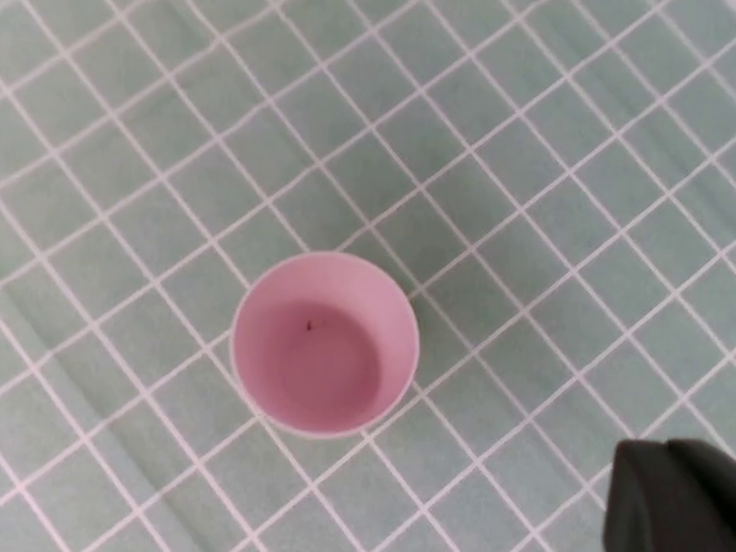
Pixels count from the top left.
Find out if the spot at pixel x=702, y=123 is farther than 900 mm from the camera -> no
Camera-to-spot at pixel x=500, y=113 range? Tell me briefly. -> Roughly 461 mm.
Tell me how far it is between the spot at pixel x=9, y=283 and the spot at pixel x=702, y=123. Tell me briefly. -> Estimated: 424 mm.
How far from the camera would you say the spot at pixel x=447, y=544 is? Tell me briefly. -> 401 mm or so.
